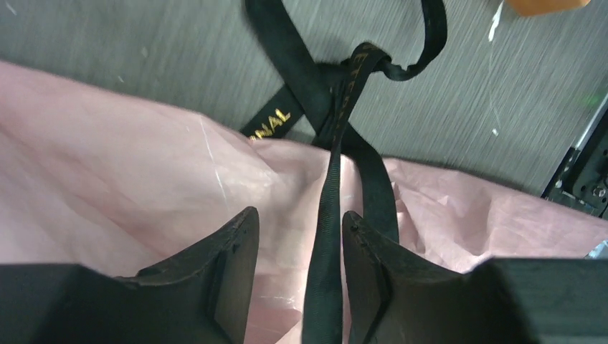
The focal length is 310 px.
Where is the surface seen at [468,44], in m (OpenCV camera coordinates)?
(0.129, -0.101, 0.239)

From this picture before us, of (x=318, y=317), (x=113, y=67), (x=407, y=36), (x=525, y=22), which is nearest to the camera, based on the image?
(x=318, y=317)

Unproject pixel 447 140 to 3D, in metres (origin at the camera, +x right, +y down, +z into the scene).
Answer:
(0.122, -0.029, 0.261)

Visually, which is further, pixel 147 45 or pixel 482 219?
pixel 482 219

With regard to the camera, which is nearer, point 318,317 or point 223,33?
point 318,317

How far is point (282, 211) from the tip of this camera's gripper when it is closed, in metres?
0.037

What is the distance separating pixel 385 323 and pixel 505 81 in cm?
27.0

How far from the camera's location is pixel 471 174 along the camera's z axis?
27.8cm

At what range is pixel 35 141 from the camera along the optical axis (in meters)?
0.141

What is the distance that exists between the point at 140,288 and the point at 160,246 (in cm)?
13.0

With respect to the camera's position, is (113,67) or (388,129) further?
(388,129)

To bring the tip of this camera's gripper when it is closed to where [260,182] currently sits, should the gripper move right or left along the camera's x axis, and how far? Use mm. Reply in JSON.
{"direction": "left", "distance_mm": 22}

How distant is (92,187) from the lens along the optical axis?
15.0 cm

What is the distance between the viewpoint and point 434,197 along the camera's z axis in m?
0.231

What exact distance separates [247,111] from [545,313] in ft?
0.646

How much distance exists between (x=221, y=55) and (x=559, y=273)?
0.199 meters

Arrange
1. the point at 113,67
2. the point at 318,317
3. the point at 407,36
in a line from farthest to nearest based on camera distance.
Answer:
the point at 407,36, the point at 113,67, the point at 318,317

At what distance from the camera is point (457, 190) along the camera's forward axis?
9.40 inches

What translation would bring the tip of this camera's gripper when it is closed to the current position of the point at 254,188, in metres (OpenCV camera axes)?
(-0.026, -0.010, 0.026)

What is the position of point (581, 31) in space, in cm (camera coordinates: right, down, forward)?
(24.0, -12.4, 26.5)

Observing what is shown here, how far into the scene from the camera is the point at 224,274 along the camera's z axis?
8.2cm

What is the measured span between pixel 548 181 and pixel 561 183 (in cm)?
1.4

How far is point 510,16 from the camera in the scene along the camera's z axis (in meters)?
0.242

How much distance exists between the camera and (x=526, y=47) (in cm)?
25.5

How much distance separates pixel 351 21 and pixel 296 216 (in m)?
0.137

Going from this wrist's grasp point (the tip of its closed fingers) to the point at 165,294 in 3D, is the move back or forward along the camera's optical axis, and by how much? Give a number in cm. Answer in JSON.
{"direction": "back", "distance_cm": 10.1}

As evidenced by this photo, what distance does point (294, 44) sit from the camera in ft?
0.650
